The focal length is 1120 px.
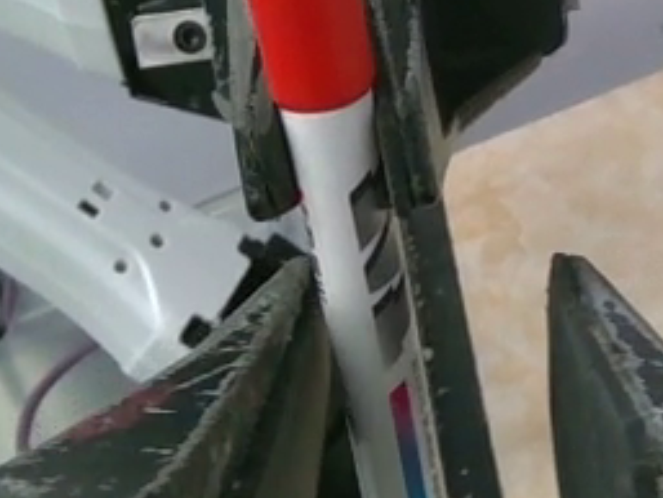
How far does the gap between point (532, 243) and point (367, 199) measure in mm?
544

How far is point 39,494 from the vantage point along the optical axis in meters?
0.07

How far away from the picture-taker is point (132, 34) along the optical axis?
32.9 cm

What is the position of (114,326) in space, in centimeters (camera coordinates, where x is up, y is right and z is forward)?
(-2.9, -8.4, 46.1)

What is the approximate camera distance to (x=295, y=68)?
0.11m

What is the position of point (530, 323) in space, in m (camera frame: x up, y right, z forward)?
(-0.040, 0.109, 0.607)

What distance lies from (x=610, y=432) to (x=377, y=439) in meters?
0.05

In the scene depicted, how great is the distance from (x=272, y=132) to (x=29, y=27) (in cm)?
24.3

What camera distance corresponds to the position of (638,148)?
0.67 metres

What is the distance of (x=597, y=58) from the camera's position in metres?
0.75

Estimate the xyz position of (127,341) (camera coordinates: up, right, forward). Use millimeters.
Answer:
(-35, -79, 461)

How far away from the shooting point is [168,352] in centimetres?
45.6

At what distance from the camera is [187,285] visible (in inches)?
18.18

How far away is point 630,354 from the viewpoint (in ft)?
0.34

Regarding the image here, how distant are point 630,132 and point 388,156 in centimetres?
59.3

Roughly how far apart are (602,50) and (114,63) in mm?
486

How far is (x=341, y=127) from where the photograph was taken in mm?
114
